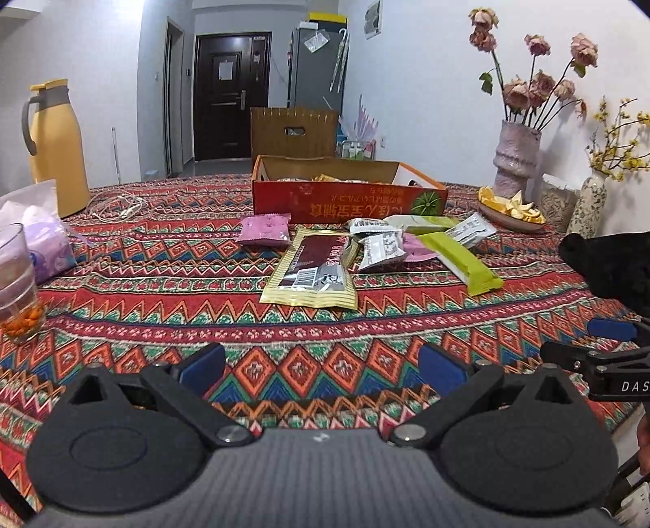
How far is the tabletop @ column 284, row 332 from me, looking through this camera? Roughly is fine. -> The tabletop @ column 284, row 332 sits about 26 cm away.
Check whether the distance from the camera to the spot at column 267, row 316 is below 60 cm. Yes or no? -> yes
How far is the tabletop @ column 284, row 332 away from the spot at column 124, row 152? Roughly is fine. -> Roughly 284 cm.
Find the real distance, not the image one, between the spot at column 310, row 416 and the spot at column 161, row 164. Roughly is fine. -> Around 351 cm, point to point.
